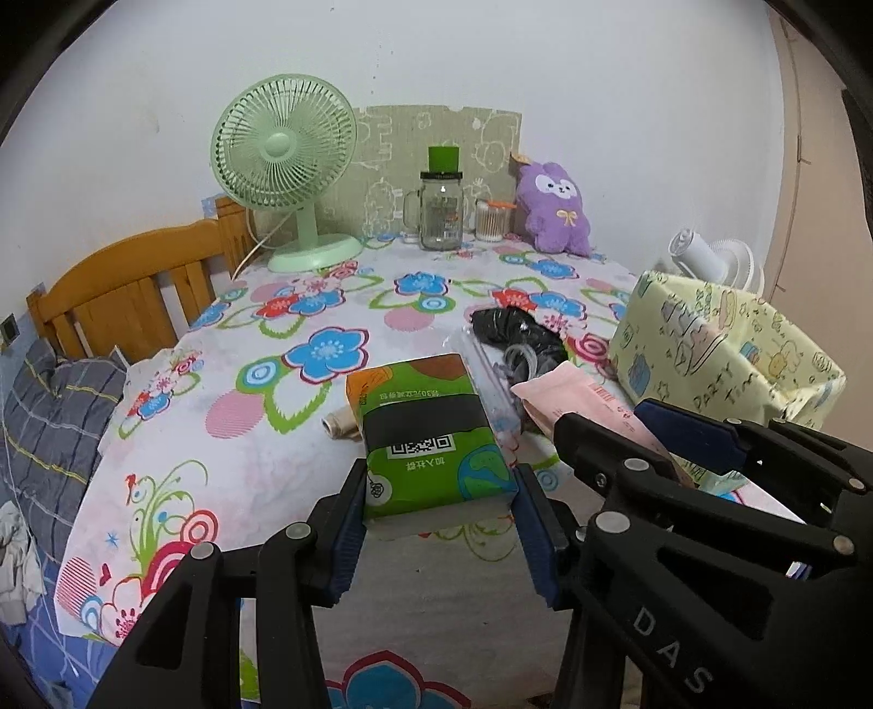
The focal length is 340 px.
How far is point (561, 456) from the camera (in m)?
0.118
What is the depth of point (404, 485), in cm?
10.2
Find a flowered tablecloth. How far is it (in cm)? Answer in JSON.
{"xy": [229, 437], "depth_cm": 21.7}
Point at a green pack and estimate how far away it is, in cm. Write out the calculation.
Location: (431, 437)
Opposite edges: (367, 455), (492, 433)
Size in the image = √((492 - 367)² + (455 - 433)²) = 127 px
True size ≈ 4.5 cm
Distance = focal length · true size / size in the image = 340 · 4.5 / 127 = 12.0 cm
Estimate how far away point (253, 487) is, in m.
0.185
